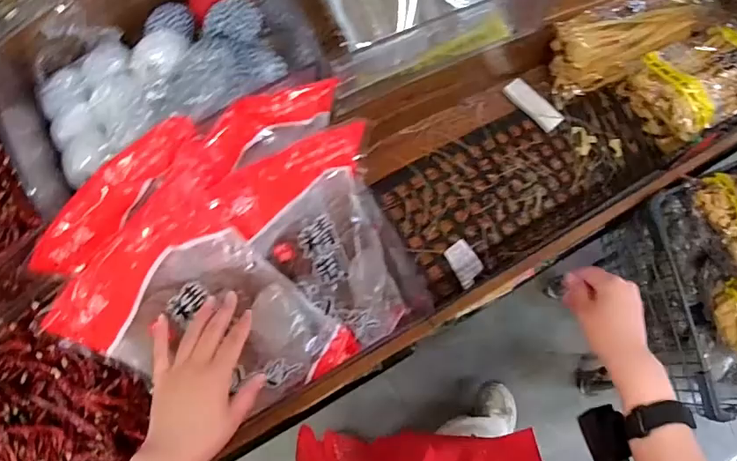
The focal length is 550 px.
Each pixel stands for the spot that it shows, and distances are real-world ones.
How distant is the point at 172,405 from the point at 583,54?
2.263 feet

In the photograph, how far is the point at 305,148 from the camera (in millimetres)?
521

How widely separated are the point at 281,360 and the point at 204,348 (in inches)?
4.82

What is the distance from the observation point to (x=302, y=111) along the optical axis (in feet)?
1.71

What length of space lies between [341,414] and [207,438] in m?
0.94

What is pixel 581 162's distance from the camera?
772 millimetres

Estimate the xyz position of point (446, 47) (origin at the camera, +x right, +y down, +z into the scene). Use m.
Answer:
(0.087, -0.217, 0.608)

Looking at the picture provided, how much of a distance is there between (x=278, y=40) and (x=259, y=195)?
0.24 m

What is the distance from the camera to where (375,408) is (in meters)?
1.28

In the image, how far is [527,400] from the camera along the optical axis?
1398 mm

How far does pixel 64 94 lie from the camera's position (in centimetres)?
56.8

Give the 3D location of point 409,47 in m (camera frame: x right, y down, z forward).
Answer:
(0.042, -0.199, 0.563)

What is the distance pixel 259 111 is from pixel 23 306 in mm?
356

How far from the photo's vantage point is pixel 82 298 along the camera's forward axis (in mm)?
443

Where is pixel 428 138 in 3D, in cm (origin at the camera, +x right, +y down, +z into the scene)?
(8.5, -13.5, 77.8)

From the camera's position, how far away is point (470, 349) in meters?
1.36

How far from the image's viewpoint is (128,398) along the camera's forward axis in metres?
0.57
